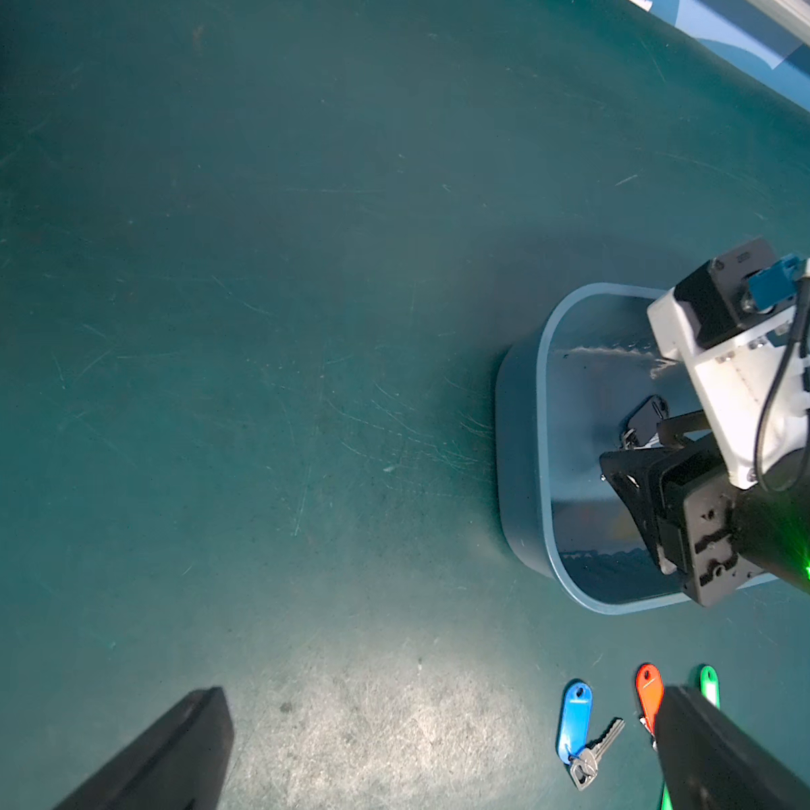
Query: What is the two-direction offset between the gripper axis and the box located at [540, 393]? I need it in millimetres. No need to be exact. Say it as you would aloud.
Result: Right forty-six millimetres and up two millimetres.
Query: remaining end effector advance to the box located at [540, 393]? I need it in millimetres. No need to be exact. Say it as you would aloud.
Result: One hundred forty millimetres.
